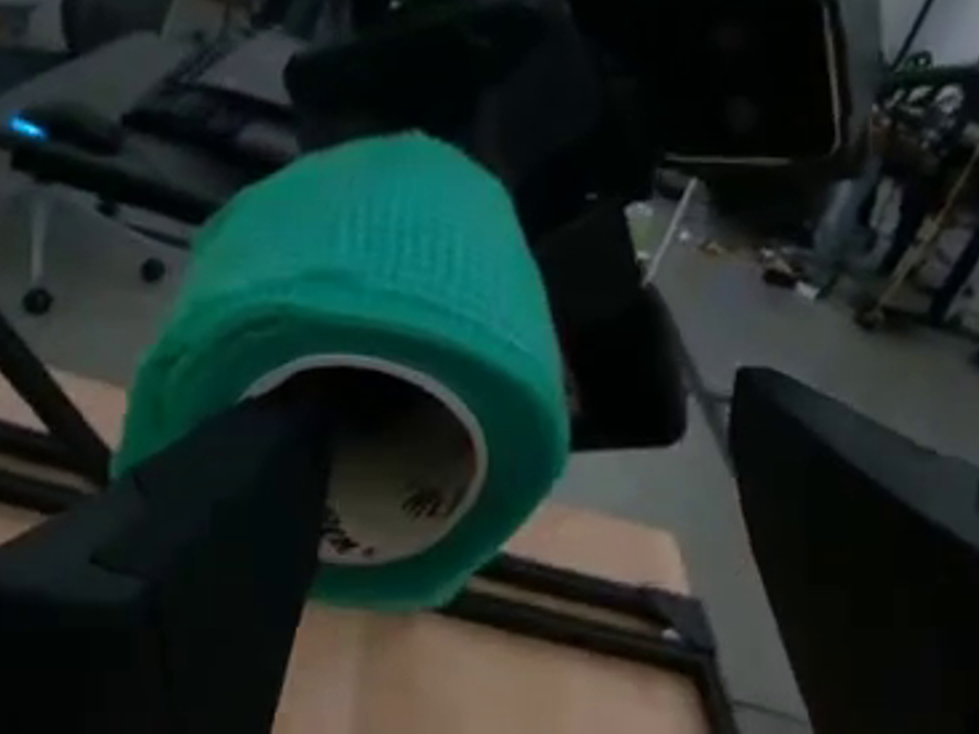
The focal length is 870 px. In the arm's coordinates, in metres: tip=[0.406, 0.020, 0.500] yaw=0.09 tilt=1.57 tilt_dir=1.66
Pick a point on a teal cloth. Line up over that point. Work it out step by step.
Teal cloth: at (361, 257)
Where the gripper would land: (514, 405)
Error right in the image ~ -0.023 m
Error up in the image ~ -0.002 m
Image right, in the arm's axes = (cos(yaw), sin(yaw)) = (cos(0.09), sin(0.09)) = (0.996, 0.090)
Image up, in the arm's axes = (-sin(yaw), cos(yaw)) = (-0.090, 0.996)
Move = error right * image right + error up * image up = -0.023 * (0.996, 0.090) + (-0.002) * (-0.090, 0.996) = (-0.023, -0.004) m
Goal = tip + move = (0.406, 0.020) + (-0.023, -0.004) = (0.383, 0.016) m
Distance to move = sqrt((-0.023)**2 + (-0.004)**2) = 0.023 m
Lined up before the move (within 0.02 m)? 0.023 >= 0.02, so no
